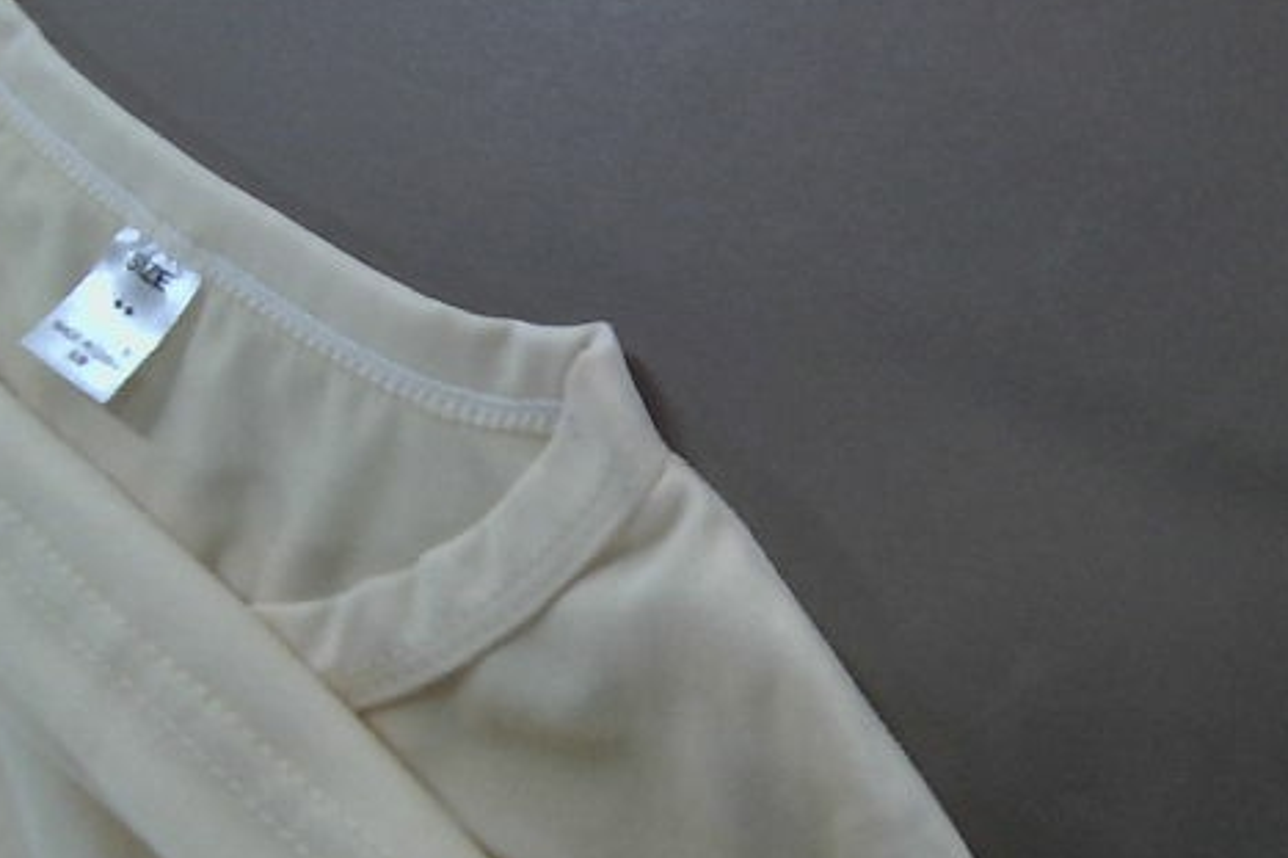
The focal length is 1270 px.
How far is the small white neck label at (139, 291) away from the fabric at (321, 693), in m?
0.077 m
length the small white neck label please
Report lengths in m.
0.027 m
